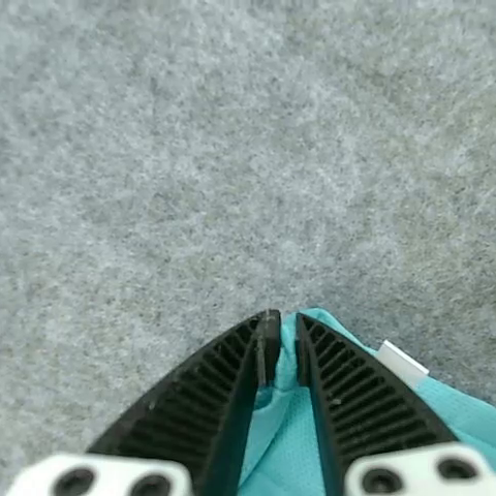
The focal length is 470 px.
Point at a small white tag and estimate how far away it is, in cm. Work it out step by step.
Location: (400, 363)
Edges: (380, 347), (422, 380)
Apparent size = √((422 − 380)² + (380 − 347)²) = 53 px
Actual size ≈ 1.6 cm
Depth = focal length × actual size / apparent size = 470 × 1.6 / 53 = 14.2 cm
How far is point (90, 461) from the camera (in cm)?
7.3
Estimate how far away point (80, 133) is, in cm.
13.5
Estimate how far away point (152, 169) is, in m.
0.137
